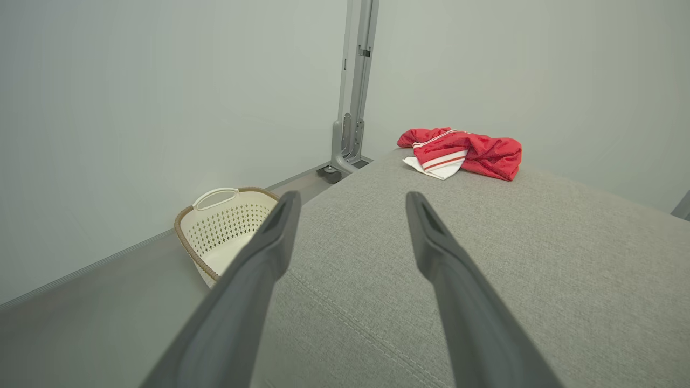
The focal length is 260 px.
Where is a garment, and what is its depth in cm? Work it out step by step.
Pixel: (446, 147)
Edges: (414, 152), (521, 155)
Size in pixels = √((521 − 414)² + (155 − 152)²) = 107 px
Actual size ≈ 16.8 cm
Depth = focal length × actual size ÷ size in pixels = 260 × 16.8 ÷ 107 = 40.8 cm
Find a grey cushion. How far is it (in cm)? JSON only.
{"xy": [578, 254], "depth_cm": 28.7}
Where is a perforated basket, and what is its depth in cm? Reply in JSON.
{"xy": [216, 227], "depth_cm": 60.9}
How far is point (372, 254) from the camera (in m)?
0.277
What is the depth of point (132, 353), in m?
0.418
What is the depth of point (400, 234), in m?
0.302
